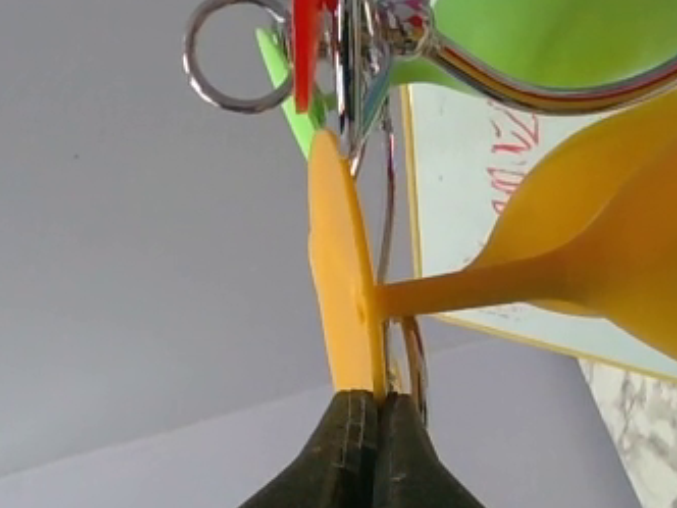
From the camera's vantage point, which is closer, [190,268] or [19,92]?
[19,92]

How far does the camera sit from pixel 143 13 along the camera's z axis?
0.569m

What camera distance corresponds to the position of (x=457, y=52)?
0.244m

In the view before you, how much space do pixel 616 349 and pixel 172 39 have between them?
17.20 inches

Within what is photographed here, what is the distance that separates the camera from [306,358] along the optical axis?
1.049 metres

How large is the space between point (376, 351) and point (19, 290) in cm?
68.1

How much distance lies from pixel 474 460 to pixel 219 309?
41.5 centimetres

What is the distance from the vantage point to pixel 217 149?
0.691 meters

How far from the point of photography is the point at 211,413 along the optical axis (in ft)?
3.597

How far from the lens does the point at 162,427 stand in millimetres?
1086

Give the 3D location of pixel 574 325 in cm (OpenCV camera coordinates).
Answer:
(20.4, 6.2, 67.5)

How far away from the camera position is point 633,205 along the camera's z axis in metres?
0.169

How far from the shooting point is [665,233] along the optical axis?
16.4 cm

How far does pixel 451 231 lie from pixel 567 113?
39.6 centimetres

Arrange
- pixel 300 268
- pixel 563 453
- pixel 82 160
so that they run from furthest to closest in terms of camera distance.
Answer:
1. pixel 563 453
2. pixel 300 268
3. pixel 82 160

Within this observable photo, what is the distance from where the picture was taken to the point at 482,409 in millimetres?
1098

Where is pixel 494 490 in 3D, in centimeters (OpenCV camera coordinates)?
(20.7, 31.4, 102.8)

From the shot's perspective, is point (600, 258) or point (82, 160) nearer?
point (600, 258)

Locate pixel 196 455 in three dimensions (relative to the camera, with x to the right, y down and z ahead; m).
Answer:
(-0.190, 0.274, 1.088)

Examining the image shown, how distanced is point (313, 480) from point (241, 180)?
0.647m

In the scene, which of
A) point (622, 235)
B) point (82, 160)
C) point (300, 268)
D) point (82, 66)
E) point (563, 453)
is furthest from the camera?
point (563, 453)

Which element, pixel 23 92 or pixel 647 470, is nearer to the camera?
pixel 23 92

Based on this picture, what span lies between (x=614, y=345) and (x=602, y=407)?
1.245ft
